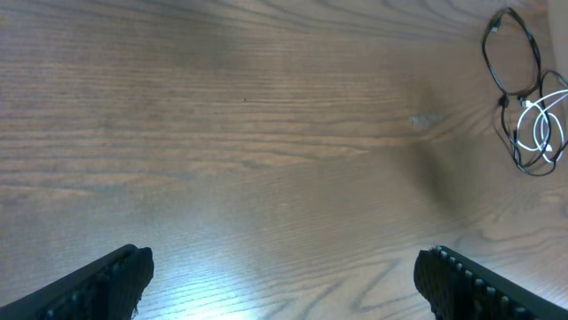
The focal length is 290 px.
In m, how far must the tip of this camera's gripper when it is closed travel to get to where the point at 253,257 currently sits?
0.295

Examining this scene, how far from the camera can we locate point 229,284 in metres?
0.357

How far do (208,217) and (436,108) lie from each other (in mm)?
447

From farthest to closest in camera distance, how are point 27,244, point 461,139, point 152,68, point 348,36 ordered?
point 461,139
point 348,36
point 152,68
point 27,244

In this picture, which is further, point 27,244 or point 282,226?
point 282,226

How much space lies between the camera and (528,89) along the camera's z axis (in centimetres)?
66.9

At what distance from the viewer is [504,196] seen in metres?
0.599

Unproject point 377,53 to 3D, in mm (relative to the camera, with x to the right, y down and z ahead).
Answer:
(154, -180, 485)

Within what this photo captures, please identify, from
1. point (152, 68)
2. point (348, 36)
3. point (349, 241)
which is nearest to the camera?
point (152, 68)

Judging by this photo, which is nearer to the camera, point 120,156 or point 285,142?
point 120,156

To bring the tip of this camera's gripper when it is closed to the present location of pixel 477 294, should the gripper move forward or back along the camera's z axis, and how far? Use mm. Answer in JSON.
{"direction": "back", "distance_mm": 24}

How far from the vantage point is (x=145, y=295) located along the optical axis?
1.046 ft

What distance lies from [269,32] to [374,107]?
20.5 centimetres

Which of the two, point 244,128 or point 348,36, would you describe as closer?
point 244,128

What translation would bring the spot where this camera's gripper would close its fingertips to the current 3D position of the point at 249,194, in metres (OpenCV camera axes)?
(-0.046, 0.010, 0.281)

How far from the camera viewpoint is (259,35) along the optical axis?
39.9cm

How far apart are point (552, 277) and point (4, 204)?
97.5cm

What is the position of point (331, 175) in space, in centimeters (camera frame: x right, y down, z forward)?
(6.7, 2.2, 42.9)

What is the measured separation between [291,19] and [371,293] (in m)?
0.432

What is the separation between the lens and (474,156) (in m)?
0.568

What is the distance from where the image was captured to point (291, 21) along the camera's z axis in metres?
0.421

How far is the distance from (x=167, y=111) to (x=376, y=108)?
1.052 feet

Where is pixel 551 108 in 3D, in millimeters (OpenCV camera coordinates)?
(654, -127, 704)

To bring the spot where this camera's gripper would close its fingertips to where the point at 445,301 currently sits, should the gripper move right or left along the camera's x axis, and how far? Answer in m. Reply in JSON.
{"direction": "right", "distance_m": 0.048}

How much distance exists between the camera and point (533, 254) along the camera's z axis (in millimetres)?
626

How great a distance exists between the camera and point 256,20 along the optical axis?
398 mm

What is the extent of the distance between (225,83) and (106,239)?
8.99 inches
